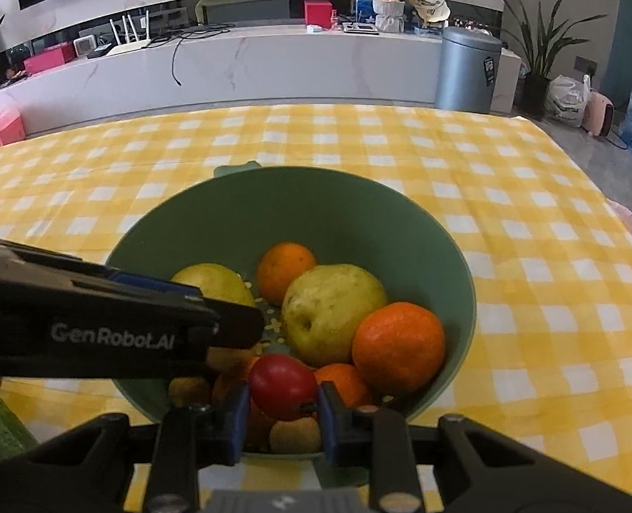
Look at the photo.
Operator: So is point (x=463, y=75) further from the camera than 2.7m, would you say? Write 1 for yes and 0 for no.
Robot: 0
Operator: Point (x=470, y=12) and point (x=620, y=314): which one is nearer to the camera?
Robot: point (x=620, y=314)
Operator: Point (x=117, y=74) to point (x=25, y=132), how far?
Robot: 0.67m
